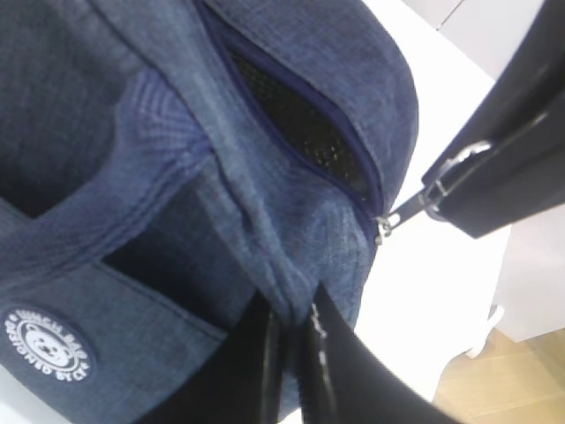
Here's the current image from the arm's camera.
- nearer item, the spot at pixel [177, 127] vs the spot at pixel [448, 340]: the spot at pixel [177, 127]
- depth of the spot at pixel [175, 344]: 5.0 in
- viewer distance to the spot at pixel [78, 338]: 5.5 in
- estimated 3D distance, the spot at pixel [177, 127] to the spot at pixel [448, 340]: 10.9 in
